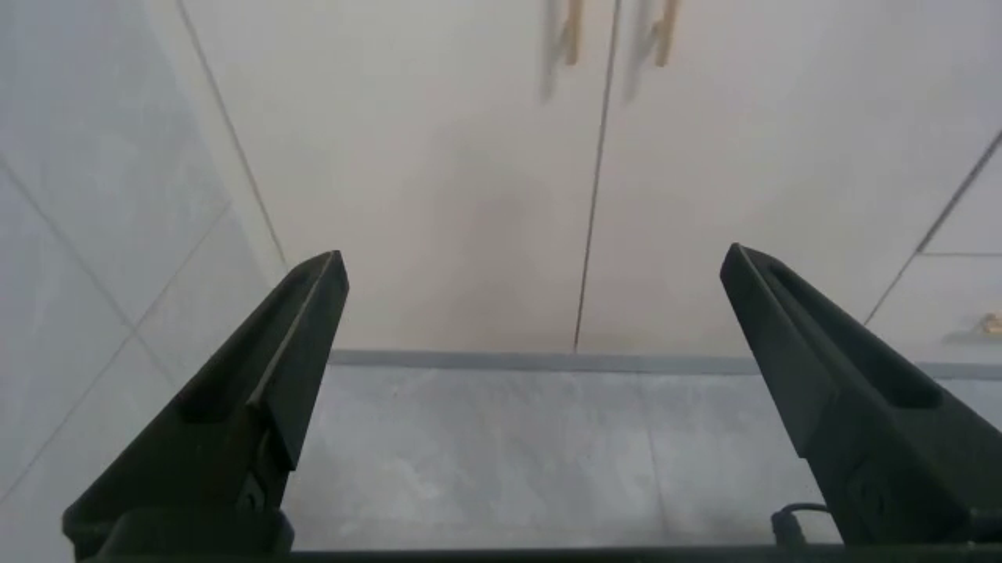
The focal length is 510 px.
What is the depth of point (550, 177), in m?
0.559
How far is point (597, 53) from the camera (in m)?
0.468
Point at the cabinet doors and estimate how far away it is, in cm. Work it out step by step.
Position in the image: (423, 172)
Edge pixels: (254, 175), (594, 175)
Apparent span = 594 - 254 = 340 px
True span ≈ 37.6 cm
Distance = focal length × true span / apparent span = 510 × 37.6 / 340 = 56.4 cm
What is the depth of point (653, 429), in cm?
78.5
